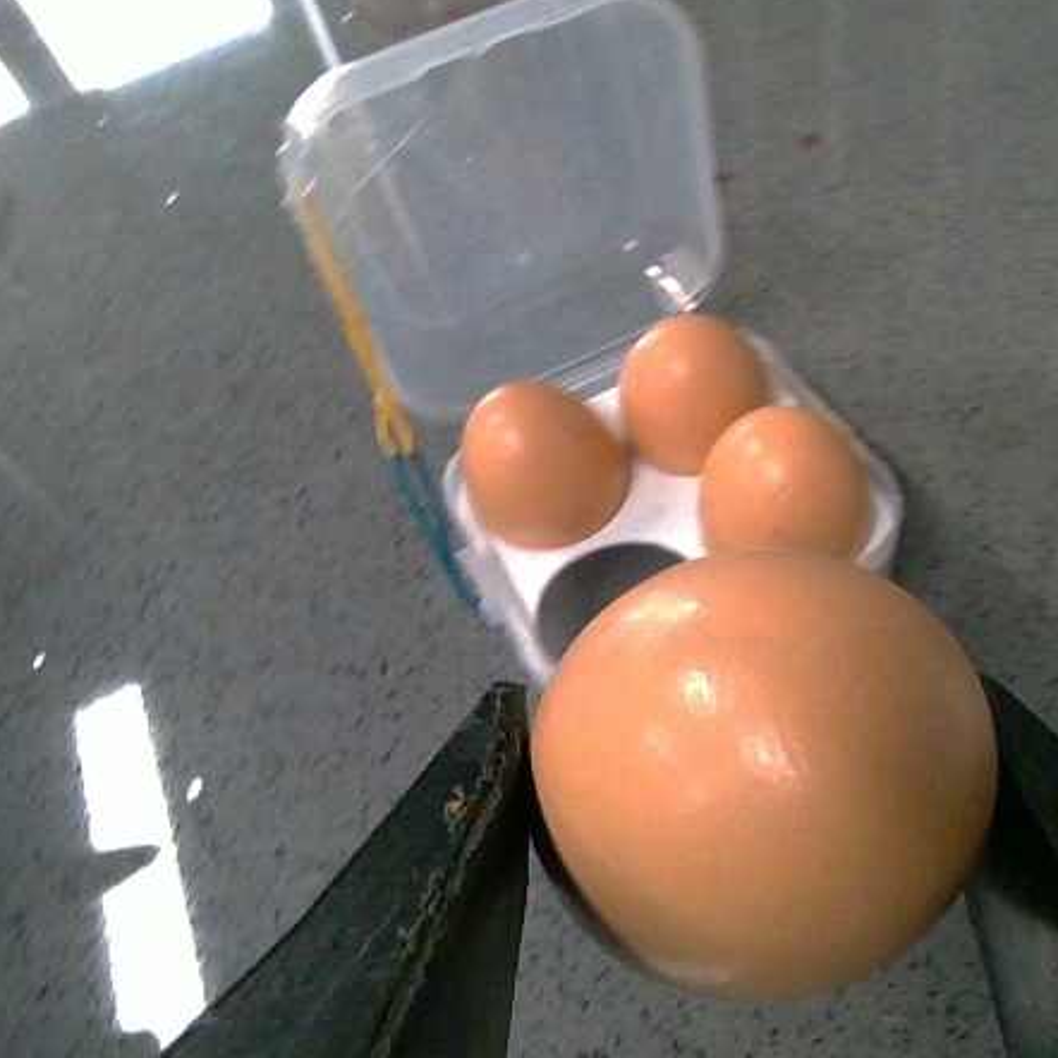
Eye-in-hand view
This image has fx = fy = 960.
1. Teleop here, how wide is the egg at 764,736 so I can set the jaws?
4.0 cm
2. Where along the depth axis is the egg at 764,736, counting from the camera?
7.6 cm
